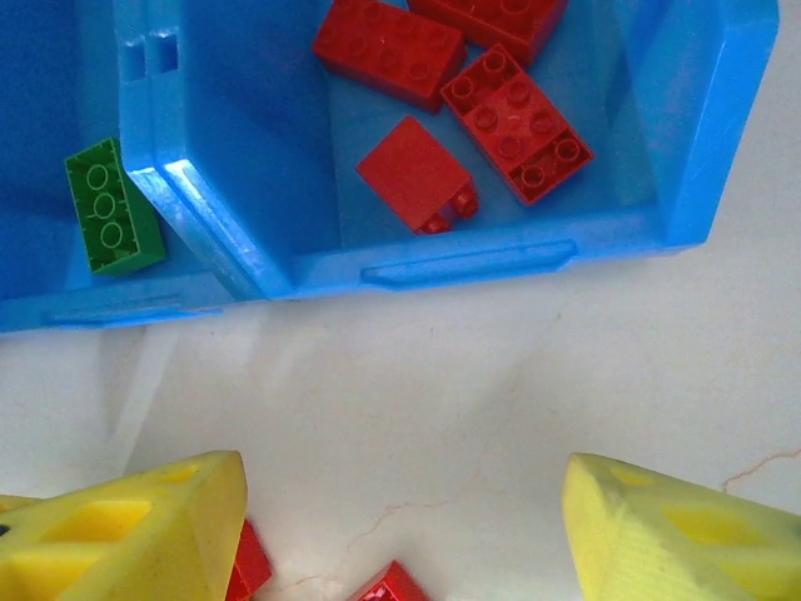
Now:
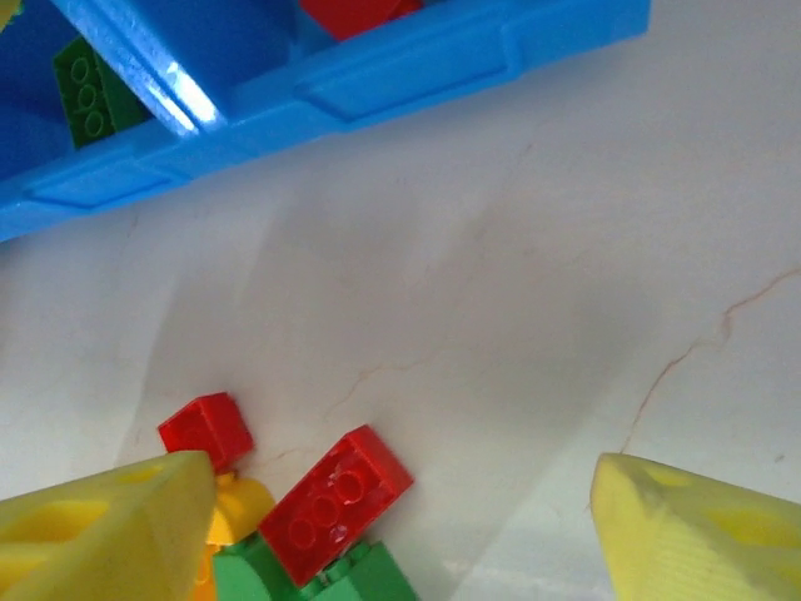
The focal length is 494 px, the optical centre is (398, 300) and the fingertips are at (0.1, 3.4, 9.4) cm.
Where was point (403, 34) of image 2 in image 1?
[477, 242]
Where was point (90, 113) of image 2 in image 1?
[108, 223]
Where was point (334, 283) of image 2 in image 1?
[362, 420]
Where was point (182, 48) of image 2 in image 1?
[258, 232]
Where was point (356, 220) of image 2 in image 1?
[385, 363]
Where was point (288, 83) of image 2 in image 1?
[355, 264]
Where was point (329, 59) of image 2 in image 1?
[401, 253]
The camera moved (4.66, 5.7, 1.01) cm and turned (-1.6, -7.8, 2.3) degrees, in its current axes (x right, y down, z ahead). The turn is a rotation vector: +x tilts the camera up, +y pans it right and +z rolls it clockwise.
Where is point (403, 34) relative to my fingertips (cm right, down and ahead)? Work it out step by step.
In image 1: (477, 242)
Lens distortion: small
With the camera's turn undone = (477, 242) rotated by (1.6, 7.8, -2.3) degrees = (546, 221)
Parallax in y = 221 - 34 = 187 px
Pixels from centre = 221 - 300 = -79 px
Depth = (focal length * move down - pixels from centre * move ahead) / parallax = (494 * 5.7 - (-79) * 1.01) / 187 = (2815.8 - (-79.79)) / 187 = 2895.59 / 187 = 15.5 cm
Right of the camera = (x - centre x) * depth / focal length = (403 - 398) * 15.5 / 494 = 0.2 cm
Down from the camera = (y - centre y) * depth / focal length = (34 - 300) * 15.5 / 494 = -8.3 cm
Offset = (right, down, depth) - fingertips = (0.2, -8.3, 15.5) - (0.1, 3.4, 9.4) = (0.1, -11.7, 6.1) cm
Is that point where the fingertips would close? no
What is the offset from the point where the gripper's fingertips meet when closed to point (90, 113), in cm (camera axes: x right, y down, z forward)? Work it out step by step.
In image 1: (108, 223)
Lens distortion: small
With the camera's turn undone = (108, 223) rotated by (1.6, 7.8, -2.3) degrees = (188, 224)
Parallax in y = 224 - 113 = 111 px
Pixels from centre = 224 - 300 = -76 px
Depth = (focal length * move down - pixels from centre * move ahead) / parallax = (494 * 5.7 - (-76) * 1.01) / 111 = (2815.8 - (-76.76)) / 111 = 2892.56 / 111 = 26.1 cm
Right of the camera ≈ -16.5 cm
Down from the camera ≈ -10.0 cm
Offset = (right, down, depth) - fingertips = (-16.5, -10.0, 26.1) - (0.1, 3.4, 9.4) = (-16.6, -13.4, 16.7) cm
Is that point where the fingertips would close? no
